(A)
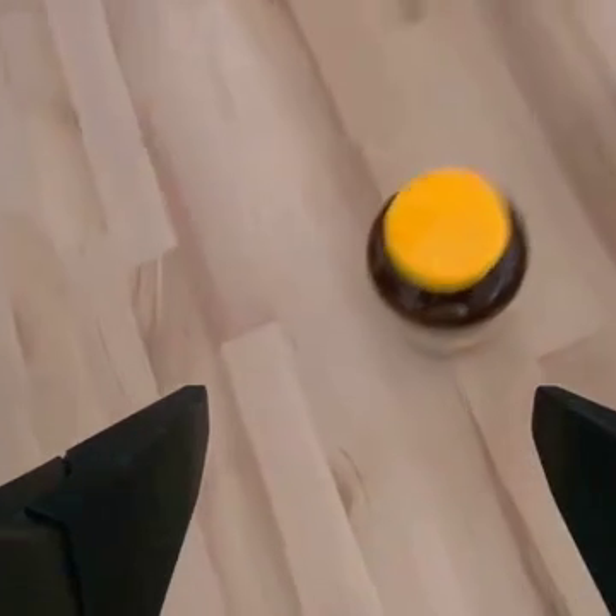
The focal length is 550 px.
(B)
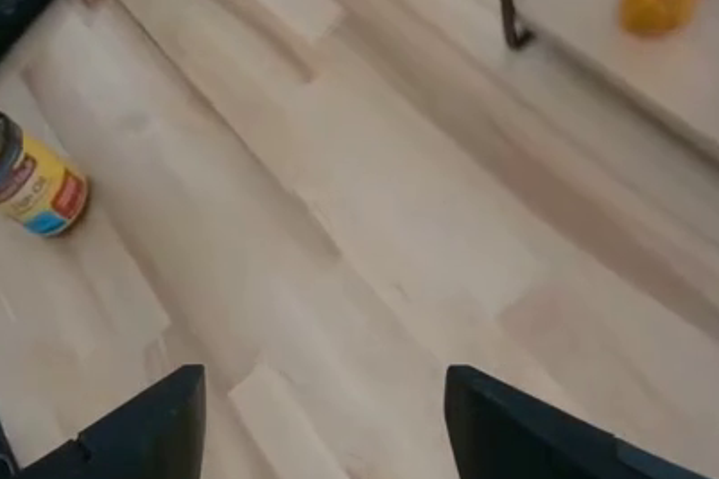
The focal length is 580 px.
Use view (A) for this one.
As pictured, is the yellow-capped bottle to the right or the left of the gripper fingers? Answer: Right.
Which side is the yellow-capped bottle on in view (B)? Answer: Left.
